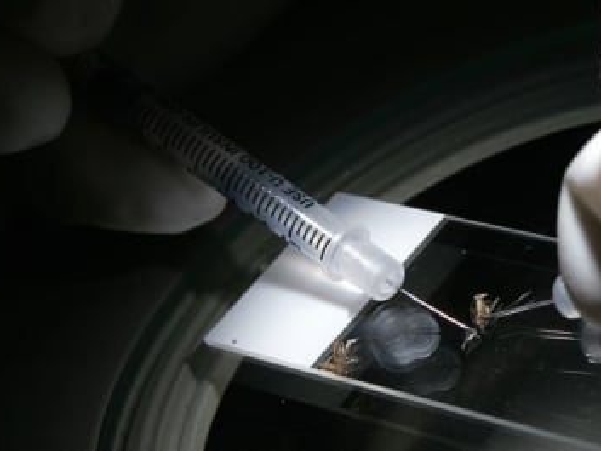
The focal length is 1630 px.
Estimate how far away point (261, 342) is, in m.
0.21
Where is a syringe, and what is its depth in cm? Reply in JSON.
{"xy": [246, 181], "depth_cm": 22.2}
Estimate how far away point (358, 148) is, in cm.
23.9
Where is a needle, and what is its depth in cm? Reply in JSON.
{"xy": [438, 312], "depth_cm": 21.8}
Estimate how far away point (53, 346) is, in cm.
21.5
